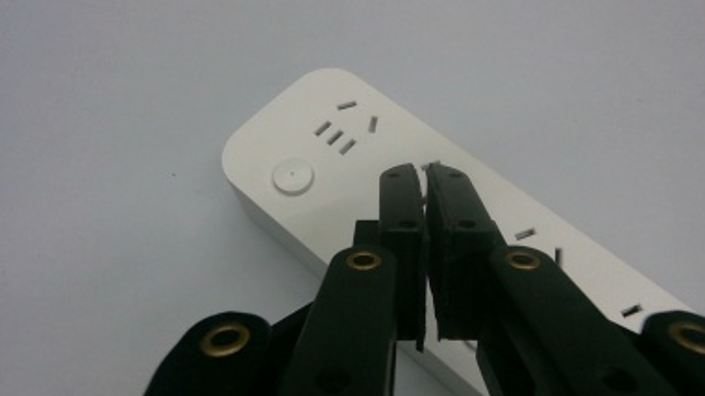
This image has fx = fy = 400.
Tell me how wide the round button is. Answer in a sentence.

I'd say 1.4 centimetres.

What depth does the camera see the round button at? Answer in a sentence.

It's about 14.3 centimetres away.

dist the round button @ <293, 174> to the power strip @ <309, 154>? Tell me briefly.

About 1.1 centimetres.

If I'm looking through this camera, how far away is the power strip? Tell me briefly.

Somewhere near 14.9 centimetres.

